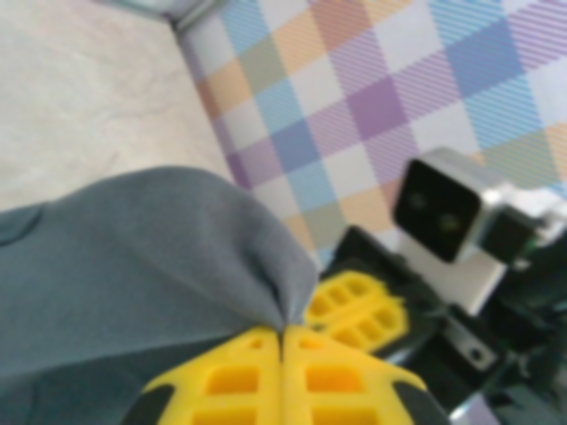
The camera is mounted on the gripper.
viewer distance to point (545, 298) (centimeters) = 19.6
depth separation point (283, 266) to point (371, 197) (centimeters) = 56.4
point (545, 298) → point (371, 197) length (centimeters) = 47.8
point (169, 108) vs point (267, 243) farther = point (169, 108)
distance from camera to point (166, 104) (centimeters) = 60.3
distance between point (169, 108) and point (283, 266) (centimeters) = 57.7
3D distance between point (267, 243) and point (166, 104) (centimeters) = 56.7
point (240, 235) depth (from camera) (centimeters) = 11.1
